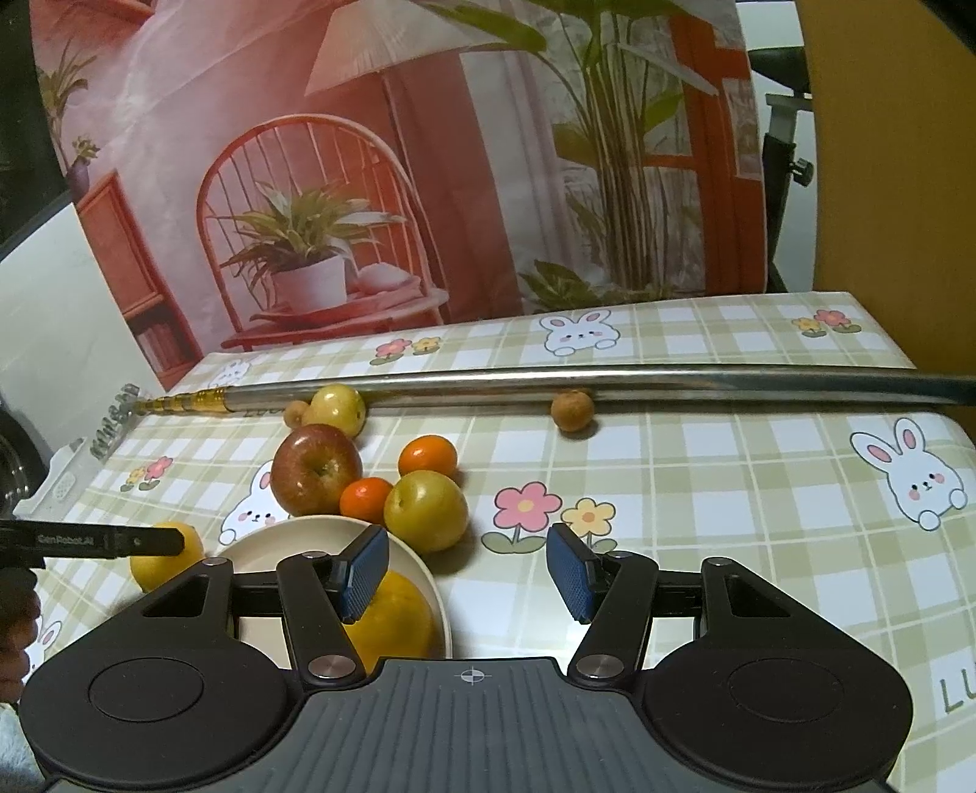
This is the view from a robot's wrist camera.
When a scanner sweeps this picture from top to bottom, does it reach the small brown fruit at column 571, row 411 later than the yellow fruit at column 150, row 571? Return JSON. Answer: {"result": "no"}
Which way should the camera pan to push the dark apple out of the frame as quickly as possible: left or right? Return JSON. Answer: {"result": "right"}
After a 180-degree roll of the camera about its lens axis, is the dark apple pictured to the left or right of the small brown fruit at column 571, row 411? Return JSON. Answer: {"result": "right"}
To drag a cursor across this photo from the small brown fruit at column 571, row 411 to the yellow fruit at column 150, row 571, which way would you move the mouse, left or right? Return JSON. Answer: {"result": "left"}
